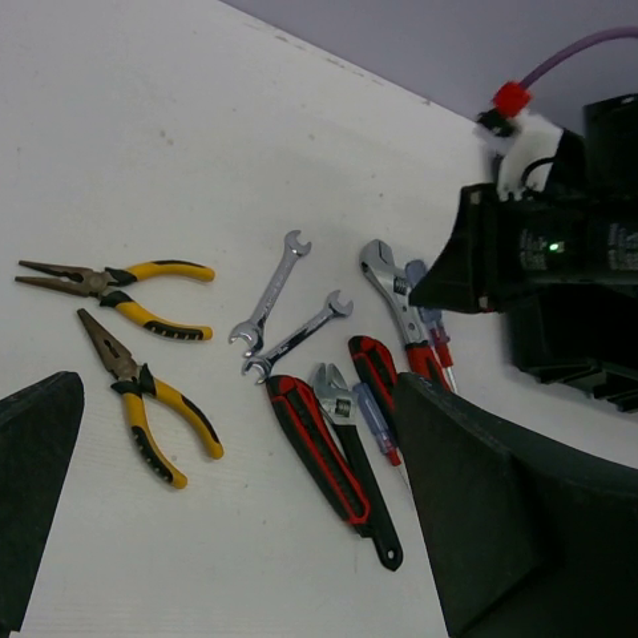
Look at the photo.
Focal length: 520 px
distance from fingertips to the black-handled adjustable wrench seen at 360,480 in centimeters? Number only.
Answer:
34.9
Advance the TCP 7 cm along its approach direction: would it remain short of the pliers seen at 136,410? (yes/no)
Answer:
Yes.
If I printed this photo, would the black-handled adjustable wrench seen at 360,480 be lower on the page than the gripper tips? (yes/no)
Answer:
Yes.
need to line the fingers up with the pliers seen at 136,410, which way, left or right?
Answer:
left
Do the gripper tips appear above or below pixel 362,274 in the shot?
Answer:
Below.
